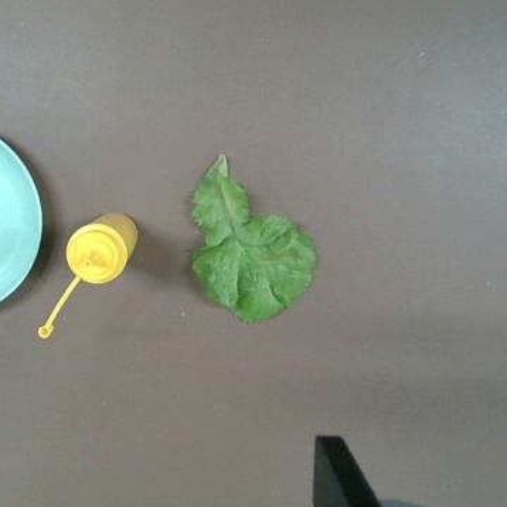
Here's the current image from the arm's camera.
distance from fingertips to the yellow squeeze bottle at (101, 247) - 27 centimeters
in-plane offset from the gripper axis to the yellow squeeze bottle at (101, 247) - left 6 centimeters and up 3 centimeters
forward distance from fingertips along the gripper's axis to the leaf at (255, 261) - 40 centimeters
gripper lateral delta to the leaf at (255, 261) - right 8 centimeters
